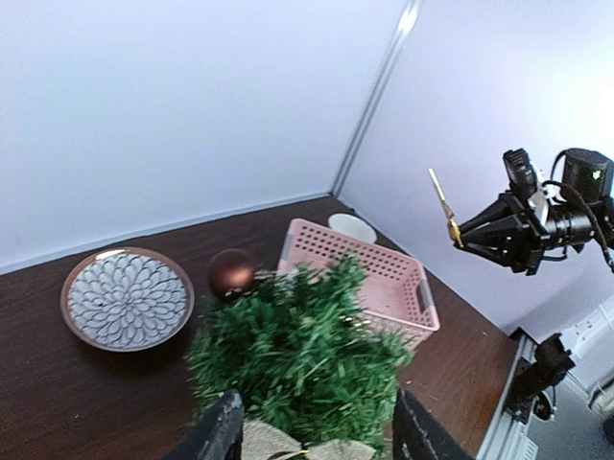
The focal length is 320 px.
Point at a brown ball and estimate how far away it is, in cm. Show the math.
Position in the image: (231, 271)
Opposite edges: (232, 248), (232, 300)
Span in pixels = 300 - 248 = 52 px
Actual span ≈ 4.4 cm
Depth = focal length · actual span / span in pixels = 320 · 4.4 / 52 = 27.1 cm
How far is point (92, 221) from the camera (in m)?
0.50
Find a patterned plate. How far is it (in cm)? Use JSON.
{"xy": [126, 299], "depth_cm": 43.8}
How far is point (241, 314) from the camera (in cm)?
23.0
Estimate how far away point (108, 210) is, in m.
0.52
